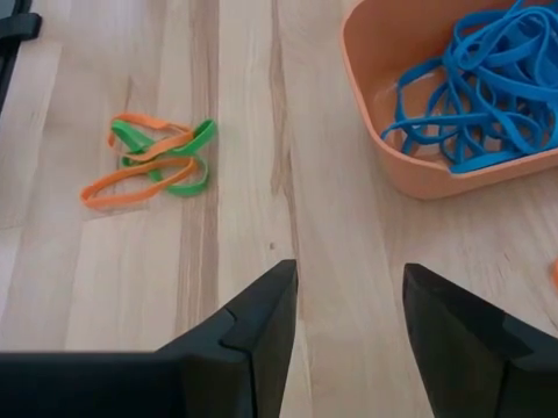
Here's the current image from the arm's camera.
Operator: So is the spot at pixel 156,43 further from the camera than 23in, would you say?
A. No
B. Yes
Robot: A. No
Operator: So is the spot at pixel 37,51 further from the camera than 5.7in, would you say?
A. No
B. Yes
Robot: B. Yes
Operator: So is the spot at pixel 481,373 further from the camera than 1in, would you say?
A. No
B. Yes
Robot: B. Yes
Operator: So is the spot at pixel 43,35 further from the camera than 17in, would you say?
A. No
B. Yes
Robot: A. No
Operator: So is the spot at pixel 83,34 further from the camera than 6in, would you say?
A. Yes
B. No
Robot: A. Yes
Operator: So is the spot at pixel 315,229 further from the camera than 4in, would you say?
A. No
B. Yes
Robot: B. Yes
